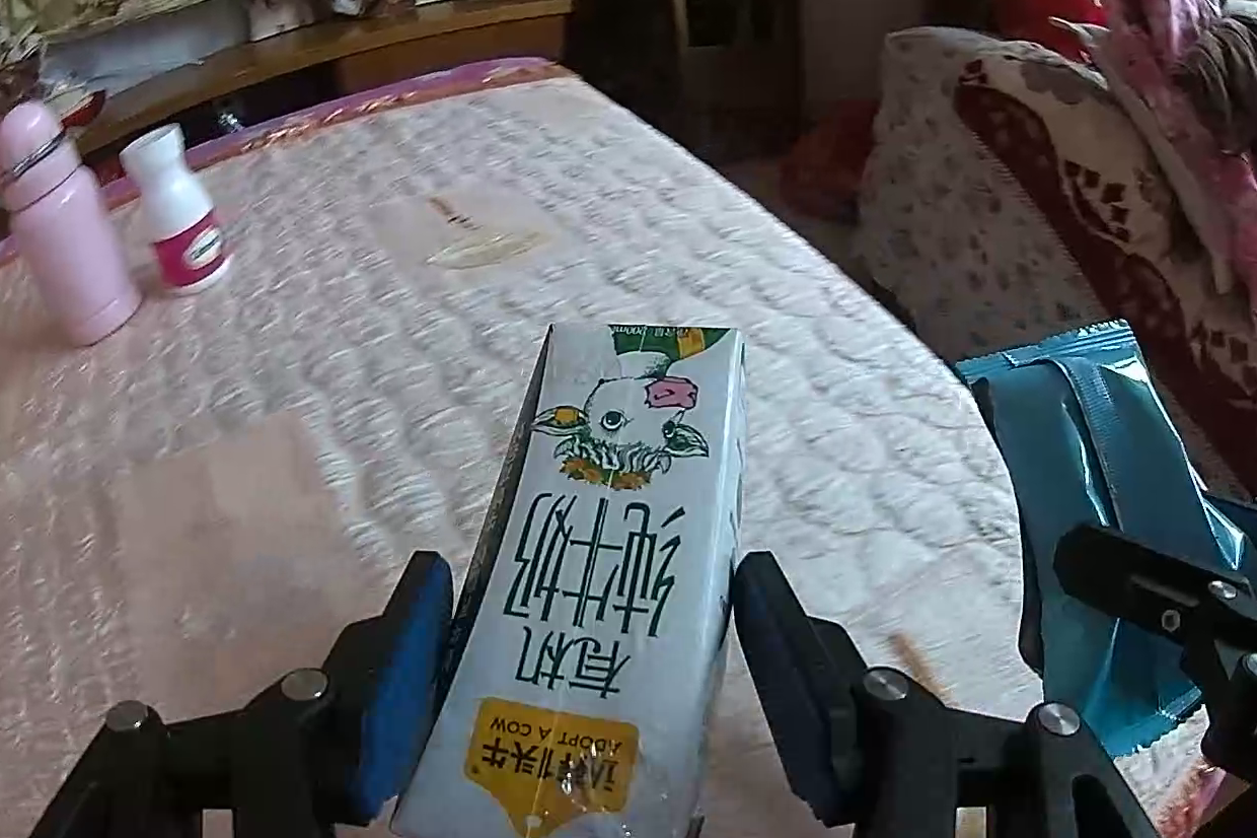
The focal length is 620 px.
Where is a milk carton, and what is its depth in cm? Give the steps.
Pixel: (599, 624)
Edge pixels: (464, 586), (729, 623)
Size in the image = √((729 - 464)² + (623 - 586)²) = 268 px
True size ≈ 4.6 cm
Distance = focal length × true size / size in the image = 620 × 4.6 / 268 = 10.6 cm
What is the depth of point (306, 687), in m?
0.073
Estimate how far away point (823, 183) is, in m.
1.188
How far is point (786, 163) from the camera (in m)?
1.280
